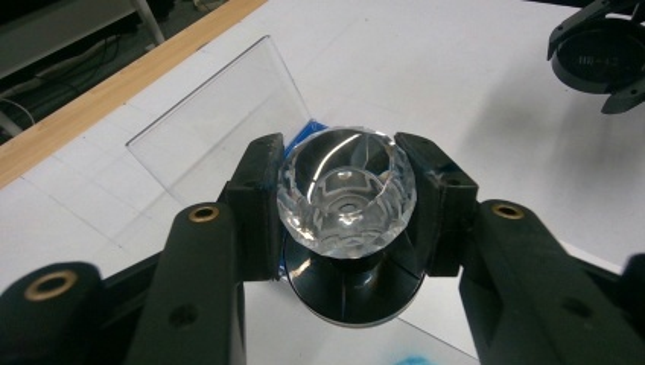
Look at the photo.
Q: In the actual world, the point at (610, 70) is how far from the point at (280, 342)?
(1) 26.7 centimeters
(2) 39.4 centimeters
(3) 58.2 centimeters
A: (1) 26.7 centimeters
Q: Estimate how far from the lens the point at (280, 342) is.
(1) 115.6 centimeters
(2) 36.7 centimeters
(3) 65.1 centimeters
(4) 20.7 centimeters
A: (4) 20.7 centimeters
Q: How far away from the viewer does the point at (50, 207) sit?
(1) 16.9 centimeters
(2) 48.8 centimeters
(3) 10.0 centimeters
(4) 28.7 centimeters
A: (4) 28.7 centimeters
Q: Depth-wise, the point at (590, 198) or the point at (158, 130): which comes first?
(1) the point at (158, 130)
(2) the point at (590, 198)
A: (1) the point at (158, 130)
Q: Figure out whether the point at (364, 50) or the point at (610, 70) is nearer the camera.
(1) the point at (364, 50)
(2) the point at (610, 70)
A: (2) the point at (610, 70)
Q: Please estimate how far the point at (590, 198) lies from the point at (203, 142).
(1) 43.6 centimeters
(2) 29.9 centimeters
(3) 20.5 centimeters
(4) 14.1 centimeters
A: (2) 29.9 centimeters
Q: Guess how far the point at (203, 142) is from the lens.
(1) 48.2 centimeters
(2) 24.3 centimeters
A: (2) 24.3 centimeters
